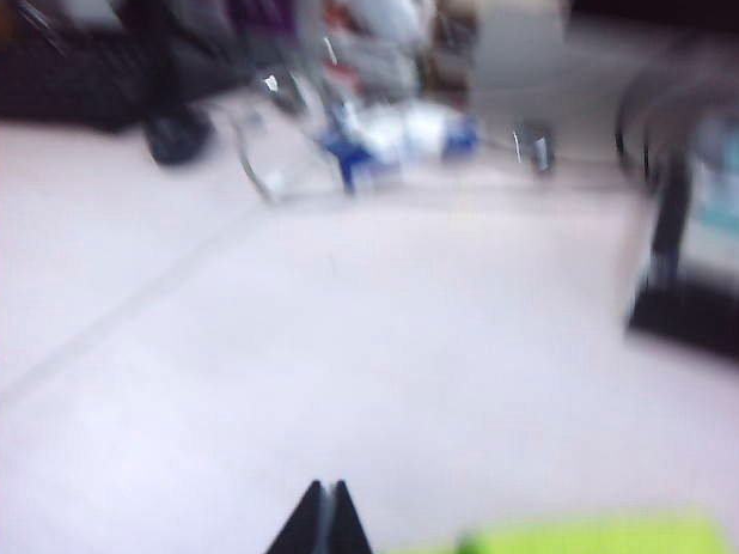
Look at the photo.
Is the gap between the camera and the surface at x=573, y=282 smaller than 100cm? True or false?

True

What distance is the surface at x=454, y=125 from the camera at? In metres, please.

0.616m

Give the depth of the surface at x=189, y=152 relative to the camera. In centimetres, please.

56.8cm

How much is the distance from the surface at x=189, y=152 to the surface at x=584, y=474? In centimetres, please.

47.0cm

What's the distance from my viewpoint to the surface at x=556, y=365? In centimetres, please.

37.1cm

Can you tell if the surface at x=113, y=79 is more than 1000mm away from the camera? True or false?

False

